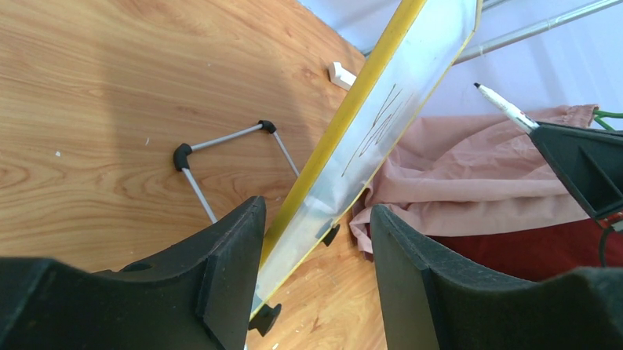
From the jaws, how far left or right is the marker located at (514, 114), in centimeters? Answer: 15.9 cm right
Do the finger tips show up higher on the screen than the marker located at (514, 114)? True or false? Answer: false
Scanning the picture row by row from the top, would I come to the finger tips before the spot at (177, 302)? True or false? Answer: true
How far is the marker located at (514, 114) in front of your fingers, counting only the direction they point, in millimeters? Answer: approximately 130 mm
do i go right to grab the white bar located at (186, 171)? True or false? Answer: false
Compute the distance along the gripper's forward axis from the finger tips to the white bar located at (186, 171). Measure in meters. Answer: approximately 0.093 m
